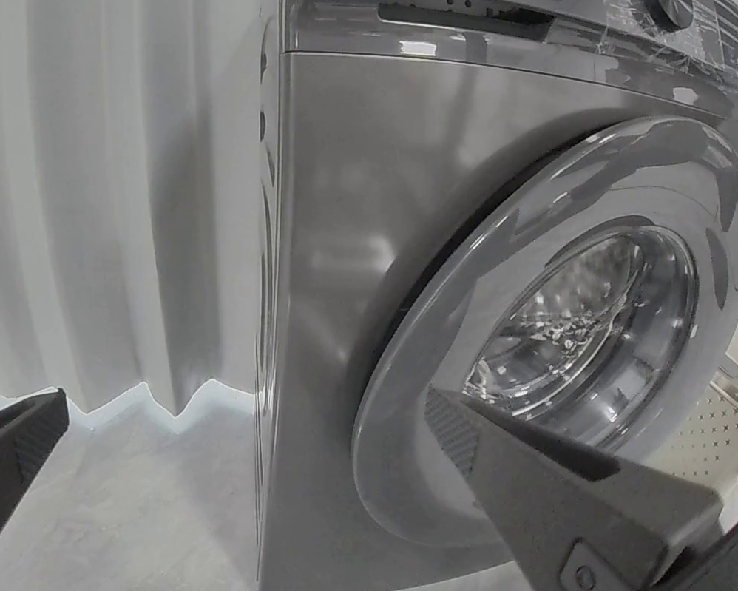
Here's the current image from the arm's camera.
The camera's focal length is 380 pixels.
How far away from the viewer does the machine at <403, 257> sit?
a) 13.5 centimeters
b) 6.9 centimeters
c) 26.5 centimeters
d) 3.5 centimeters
c
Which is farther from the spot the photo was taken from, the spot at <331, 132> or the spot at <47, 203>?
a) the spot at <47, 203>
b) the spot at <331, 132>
a
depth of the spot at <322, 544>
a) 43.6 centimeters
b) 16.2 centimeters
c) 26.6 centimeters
a
